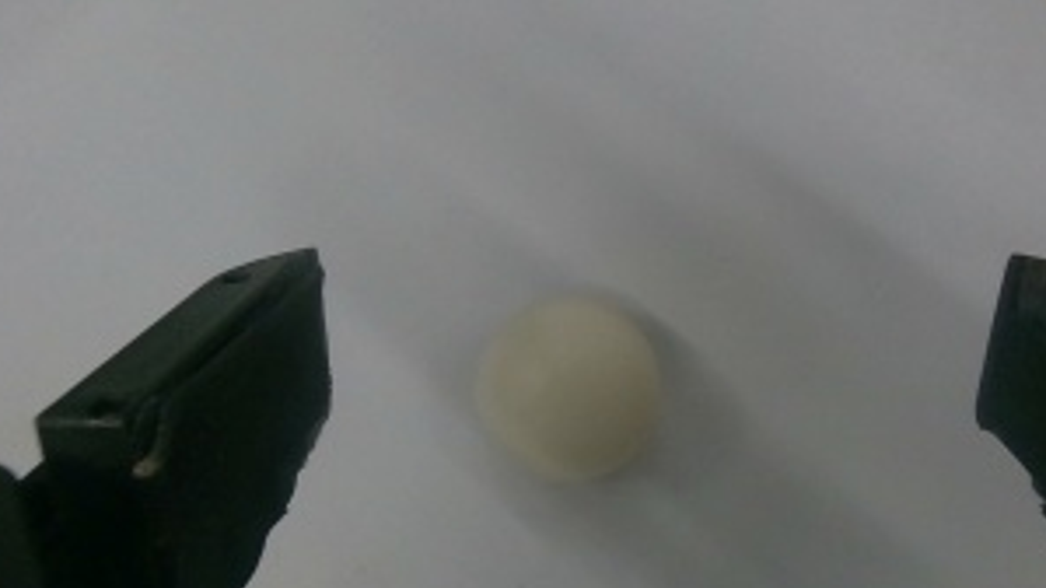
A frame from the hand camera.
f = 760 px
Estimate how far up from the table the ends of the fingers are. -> 0.083 meters.
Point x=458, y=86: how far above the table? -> 0.000 meters.
